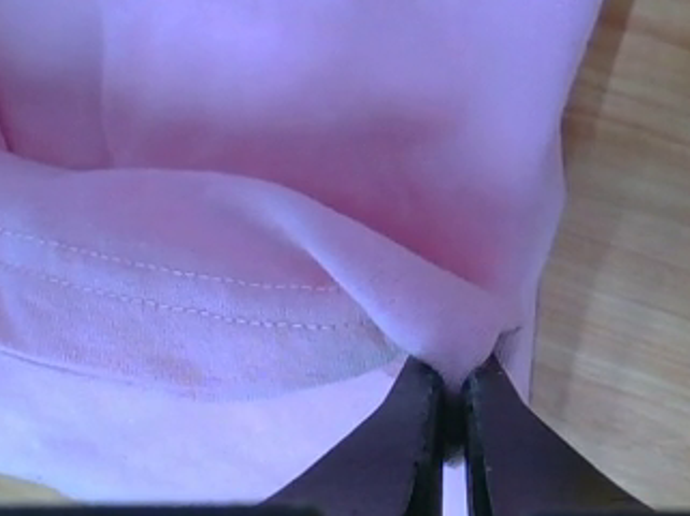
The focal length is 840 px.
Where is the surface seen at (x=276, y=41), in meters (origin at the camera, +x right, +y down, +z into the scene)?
(-0.013, -0.042, 0.166)

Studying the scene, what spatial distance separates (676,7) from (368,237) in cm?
6.8

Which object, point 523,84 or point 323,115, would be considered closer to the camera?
point 523,84

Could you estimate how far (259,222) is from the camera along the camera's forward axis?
156 mm

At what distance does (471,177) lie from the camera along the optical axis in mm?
163

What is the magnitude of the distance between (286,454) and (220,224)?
2.99 inches

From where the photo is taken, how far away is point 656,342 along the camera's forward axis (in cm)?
17.6

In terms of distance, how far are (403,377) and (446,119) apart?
6.0cm

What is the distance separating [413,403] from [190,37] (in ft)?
0.328

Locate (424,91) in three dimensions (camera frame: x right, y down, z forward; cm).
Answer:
(1.5, -3.2, 15.9)

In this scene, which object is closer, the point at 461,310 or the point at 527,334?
the point at 461,310

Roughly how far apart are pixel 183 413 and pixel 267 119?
8.2cm

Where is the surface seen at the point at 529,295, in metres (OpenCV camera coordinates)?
(0.040, 0.008, 0.178)

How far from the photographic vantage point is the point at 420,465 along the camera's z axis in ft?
0.286

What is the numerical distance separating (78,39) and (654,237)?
0.129m

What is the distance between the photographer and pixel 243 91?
0.174 meters

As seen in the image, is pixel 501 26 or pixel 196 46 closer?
pixel 501 26

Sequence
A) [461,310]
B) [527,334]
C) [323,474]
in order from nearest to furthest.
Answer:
[323,474] < [461,310] < [527,334]

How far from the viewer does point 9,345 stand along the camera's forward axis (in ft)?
0.548

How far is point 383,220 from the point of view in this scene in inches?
6.86

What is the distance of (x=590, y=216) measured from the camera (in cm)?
16.6

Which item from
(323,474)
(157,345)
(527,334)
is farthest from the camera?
(527,334)

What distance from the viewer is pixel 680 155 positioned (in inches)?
6.01
